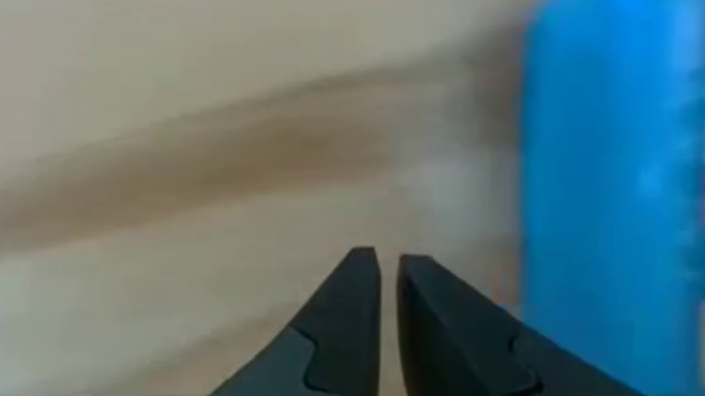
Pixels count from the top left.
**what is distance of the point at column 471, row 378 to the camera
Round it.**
Roughly 7 centimeters from the viewpoint.

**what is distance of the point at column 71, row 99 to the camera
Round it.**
Roughly 12 centimeters from the viewpoint.

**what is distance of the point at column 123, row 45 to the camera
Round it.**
Roughly 12 centimeters from the viewpoint.

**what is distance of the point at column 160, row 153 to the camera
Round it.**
Roughly 12 centimeters from the viewpoint.

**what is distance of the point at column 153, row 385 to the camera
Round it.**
Roughly 13 centimeters from the viewpoint.

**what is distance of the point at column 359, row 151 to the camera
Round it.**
Roughly 13 centimeters from the viewpoint.

